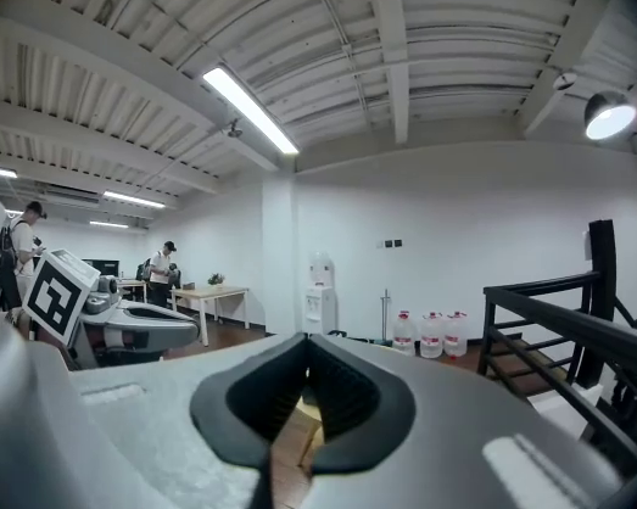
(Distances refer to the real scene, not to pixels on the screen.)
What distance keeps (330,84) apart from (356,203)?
1412 mm

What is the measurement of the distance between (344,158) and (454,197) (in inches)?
58.42

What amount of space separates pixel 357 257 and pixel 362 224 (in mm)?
417

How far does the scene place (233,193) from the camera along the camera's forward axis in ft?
10.184

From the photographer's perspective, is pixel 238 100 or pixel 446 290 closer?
pixel 238 100

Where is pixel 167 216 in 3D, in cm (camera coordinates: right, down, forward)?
(-426.6, -103.6, 414.3)

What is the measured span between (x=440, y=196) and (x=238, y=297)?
131.91 inches

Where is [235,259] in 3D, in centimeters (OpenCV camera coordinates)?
(-144.2, 10.8, 300.2)

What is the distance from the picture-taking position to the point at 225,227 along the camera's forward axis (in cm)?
313.2

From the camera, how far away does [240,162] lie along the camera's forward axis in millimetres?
2711

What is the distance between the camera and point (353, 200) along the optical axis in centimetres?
229.7

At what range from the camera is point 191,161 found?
2428 mm

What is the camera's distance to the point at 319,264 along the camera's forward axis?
2.221 meters

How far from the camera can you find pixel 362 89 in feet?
4.875

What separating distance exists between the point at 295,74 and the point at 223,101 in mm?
851

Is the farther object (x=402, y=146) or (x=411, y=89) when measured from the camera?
(x=402, y=146)

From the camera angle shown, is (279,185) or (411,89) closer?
(411,89)

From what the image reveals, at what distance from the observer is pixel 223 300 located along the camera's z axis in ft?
10.269

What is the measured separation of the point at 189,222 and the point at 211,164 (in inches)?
69.02

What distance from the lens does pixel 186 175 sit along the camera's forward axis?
2.530 m

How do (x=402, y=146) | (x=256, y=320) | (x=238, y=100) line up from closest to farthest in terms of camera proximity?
1. (x=238, y=100)
2. (x=402, y=146)
3. (x=256, y=320)

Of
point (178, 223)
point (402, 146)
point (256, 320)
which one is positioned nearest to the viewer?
point (402, 146)

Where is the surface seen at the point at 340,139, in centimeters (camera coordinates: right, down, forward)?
(33.3, -163.5, 232.3)
